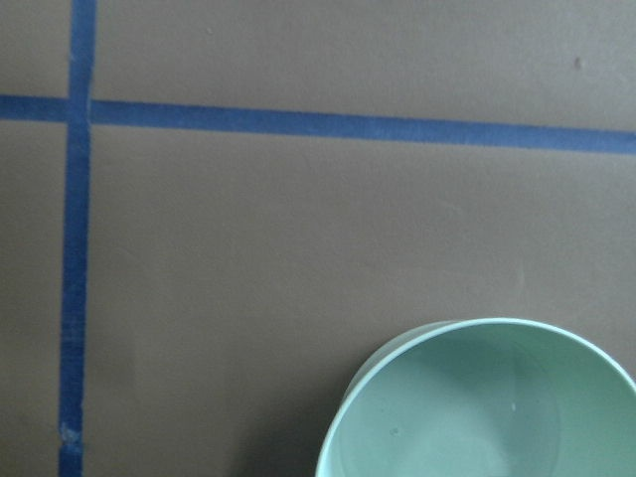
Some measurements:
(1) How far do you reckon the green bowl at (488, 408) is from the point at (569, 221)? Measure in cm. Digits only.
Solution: 8.8
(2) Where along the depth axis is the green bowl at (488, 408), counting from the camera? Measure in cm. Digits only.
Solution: 19.7
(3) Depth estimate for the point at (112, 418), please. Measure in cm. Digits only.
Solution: 19.3
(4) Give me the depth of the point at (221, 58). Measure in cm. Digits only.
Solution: 18.9
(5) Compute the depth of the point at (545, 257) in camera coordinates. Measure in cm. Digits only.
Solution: 20.0
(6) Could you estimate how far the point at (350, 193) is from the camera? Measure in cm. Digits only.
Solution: 19.4
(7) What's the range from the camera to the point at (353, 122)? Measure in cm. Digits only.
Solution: 19.3
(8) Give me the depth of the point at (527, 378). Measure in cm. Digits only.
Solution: 19.4
